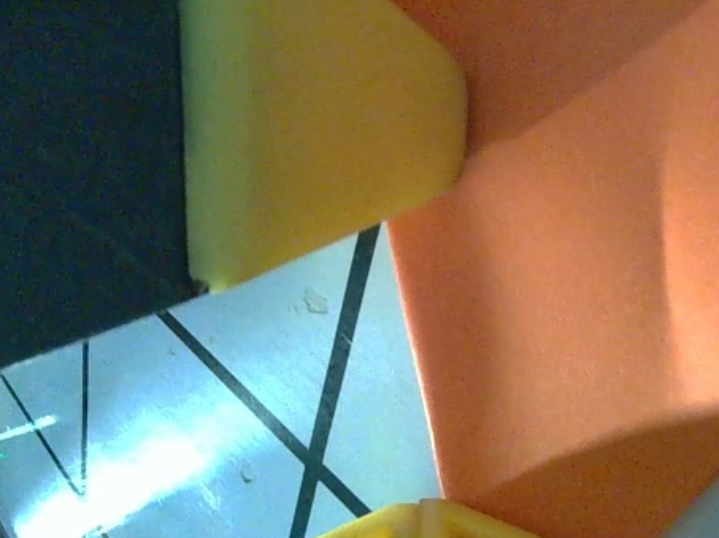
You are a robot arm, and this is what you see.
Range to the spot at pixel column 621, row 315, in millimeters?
67mm
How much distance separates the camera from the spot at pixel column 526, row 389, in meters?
0.08m
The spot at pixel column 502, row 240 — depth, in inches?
3in
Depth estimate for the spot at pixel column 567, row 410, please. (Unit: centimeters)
7cm
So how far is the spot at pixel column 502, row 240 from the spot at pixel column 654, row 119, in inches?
1in
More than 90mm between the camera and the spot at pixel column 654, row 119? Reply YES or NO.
NO
